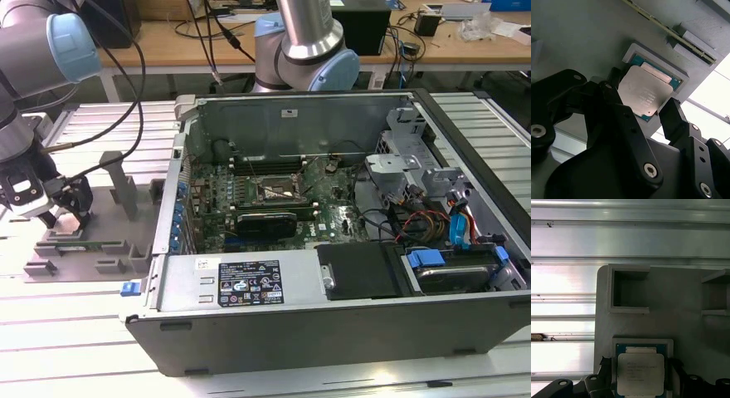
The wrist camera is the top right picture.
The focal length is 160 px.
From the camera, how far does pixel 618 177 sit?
0.066m

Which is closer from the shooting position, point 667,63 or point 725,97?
point 667,63

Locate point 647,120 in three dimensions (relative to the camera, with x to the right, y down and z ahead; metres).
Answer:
(0.017, 0.021, 0.165)

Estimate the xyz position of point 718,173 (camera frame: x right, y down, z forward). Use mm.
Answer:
(53, 45, 97)

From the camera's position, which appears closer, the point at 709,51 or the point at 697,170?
the point at 697,170

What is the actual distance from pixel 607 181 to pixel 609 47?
110mm

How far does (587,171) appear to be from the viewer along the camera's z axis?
6.2 cm

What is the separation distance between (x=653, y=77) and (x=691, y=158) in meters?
0.073

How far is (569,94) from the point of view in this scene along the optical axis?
0.337 feet

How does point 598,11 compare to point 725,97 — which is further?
point 725,97

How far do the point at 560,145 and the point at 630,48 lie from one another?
16.8cm

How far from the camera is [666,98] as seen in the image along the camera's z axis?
0.148 m

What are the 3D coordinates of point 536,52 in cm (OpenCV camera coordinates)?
(-8.4, -4.2, 14.6)

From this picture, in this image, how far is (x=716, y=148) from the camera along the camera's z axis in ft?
0.356

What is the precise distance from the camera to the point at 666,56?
0.464ft

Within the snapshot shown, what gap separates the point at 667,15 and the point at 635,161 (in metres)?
0.111

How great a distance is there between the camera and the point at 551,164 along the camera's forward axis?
63 mm

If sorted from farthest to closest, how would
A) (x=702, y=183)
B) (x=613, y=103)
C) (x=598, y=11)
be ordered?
(x=598, y=11)
(x=613, y=103)
(x=702, y=183)

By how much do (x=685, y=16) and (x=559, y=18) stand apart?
0.327 feet

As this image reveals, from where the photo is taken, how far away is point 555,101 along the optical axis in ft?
0.286

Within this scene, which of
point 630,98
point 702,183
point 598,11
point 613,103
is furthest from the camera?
point 630,98

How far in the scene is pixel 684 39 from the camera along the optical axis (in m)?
0.112

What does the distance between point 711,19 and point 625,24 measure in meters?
0.066
